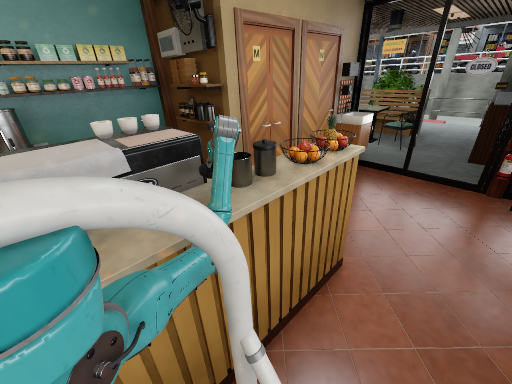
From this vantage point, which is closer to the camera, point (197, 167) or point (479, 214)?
point (197, 167)

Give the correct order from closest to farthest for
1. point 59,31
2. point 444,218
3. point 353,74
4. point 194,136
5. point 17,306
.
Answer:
point 17,306 → point 194,136 → point 59,31 → point 444,218 → point 353,74

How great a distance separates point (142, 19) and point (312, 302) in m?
3.394

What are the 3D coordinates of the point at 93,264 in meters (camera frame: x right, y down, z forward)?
(-0.166, 0.074, 0.238)

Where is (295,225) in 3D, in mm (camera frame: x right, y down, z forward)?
(217, 184, 1286)

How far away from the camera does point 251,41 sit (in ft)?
7.404

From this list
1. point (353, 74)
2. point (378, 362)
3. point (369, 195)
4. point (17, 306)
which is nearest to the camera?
point (17, 306)

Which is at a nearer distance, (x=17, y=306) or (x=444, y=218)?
(x=17, y=306)

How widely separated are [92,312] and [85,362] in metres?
0.059

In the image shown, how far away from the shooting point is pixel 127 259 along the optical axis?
680 millimetres

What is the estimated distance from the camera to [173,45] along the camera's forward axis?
244.4 cm

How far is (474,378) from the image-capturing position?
4.200 feet

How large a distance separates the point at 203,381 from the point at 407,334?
1.286m

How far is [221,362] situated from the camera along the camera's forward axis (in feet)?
3.865

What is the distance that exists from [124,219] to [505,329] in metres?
2.319

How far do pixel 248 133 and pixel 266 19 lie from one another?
108.4cm

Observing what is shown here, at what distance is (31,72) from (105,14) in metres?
0.933

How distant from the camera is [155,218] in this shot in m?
0.274

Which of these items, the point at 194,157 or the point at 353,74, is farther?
the point at 353,74

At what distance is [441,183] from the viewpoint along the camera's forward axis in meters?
3.408

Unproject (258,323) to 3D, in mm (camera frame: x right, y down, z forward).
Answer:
(14, 746, 1327)

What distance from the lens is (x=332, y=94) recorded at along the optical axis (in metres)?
3.511

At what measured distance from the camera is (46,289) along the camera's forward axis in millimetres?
185
